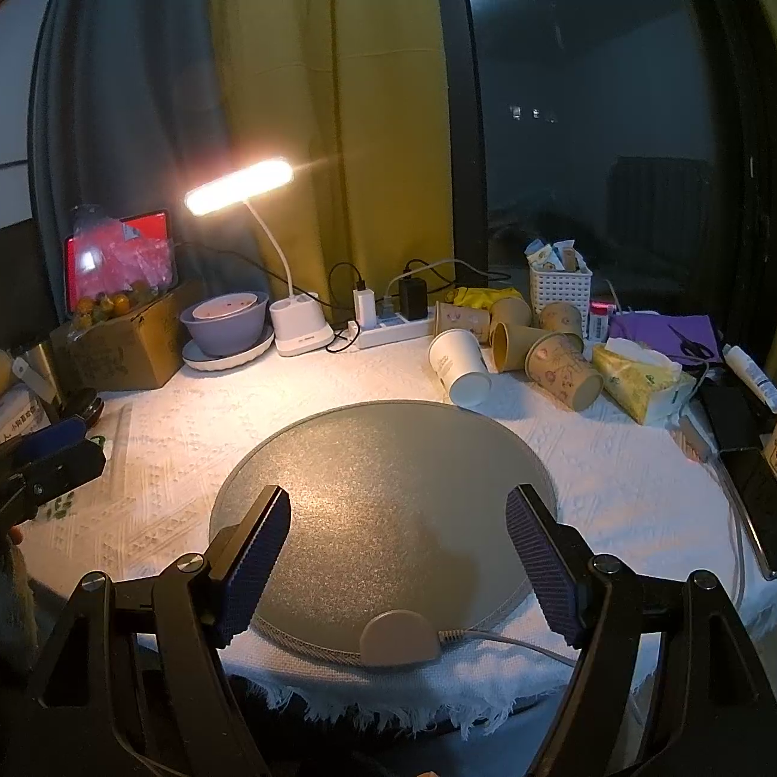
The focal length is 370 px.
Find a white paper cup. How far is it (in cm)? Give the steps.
Location: (458, 366)
Endpoints: (440, 379), (483, 358)
Size in the image = sqrt((483 - 440)^2 + (379 - 358)^2) = 48 px
True size: about 5.6 cm
Depth = focal length * true size / size in the image = 370 * 5.6 / 48 = 43.2 cm
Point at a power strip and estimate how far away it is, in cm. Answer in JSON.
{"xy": [385, 332], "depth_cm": 58.7}
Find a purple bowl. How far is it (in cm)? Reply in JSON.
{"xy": [227, 326], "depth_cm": 52.9}
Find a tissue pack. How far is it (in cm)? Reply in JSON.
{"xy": [636, 374], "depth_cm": 34.8}
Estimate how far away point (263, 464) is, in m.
0.351
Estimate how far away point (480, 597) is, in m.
0.217
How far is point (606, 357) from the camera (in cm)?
39.4
